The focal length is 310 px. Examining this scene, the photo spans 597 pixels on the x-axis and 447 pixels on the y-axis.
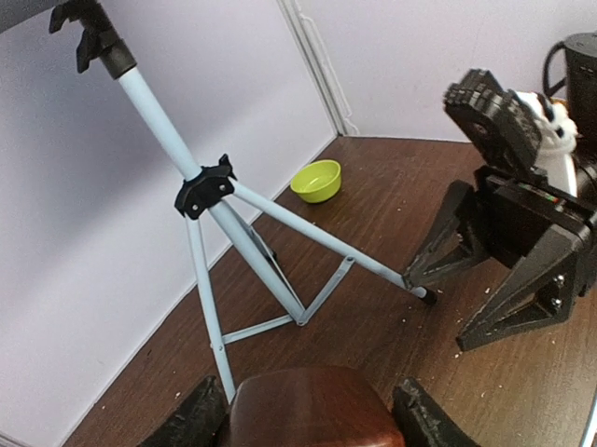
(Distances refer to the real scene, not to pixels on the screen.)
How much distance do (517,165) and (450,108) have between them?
4.5 centimetres

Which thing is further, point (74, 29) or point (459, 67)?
point (459, 67)

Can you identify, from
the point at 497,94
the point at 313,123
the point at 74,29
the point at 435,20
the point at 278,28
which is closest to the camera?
the point at 497,94

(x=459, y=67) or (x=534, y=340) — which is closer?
(x=534, y=340)

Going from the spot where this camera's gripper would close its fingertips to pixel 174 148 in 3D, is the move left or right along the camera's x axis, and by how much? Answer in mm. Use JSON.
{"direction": "left", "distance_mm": 116}

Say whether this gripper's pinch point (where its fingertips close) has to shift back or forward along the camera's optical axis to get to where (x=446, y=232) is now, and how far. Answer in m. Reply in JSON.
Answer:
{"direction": "forward", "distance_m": 0.095}

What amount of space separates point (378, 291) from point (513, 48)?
1.800 feet

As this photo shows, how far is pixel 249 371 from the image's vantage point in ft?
1.445

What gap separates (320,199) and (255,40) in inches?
16.77

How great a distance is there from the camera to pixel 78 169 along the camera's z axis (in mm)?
453

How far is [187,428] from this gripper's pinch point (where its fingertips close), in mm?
44

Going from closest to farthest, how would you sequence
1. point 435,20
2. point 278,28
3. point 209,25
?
point 435,20, point 209,25, point 278,28

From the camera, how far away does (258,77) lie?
2.259 ft

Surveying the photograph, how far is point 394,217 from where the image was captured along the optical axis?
0.554 m

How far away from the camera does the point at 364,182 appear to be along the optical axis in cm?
66.9

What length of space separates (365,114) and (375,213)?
0.406 meters

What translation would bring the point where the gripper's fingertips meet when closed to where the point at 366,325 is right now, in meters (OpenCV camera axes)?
(0.082, 0.077, 0.330)

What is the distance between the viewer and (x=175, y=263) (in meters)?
0.629

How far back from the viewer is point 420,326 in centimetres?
38.7

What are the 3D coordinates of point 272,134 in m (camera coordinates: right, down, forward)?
(-0.084, -0.245, 0.752)

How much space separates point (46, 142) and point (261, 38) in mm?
539

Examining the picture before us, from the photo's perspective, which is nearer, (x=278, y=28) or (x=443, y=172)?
(x=443, y=172)

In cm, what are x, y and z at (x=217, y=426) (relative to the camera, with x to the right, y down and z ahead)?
(-2.5, 5.4, 7.4)

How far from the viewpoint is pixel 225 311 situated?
55.0cm

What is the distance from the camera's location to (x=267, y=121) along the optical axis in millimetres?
734

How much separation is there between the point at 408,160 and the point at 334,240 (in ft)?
1.386

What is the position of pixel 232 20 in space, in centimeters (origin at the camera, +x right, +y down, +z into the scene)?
(-17.1, -49.4, 59.9)
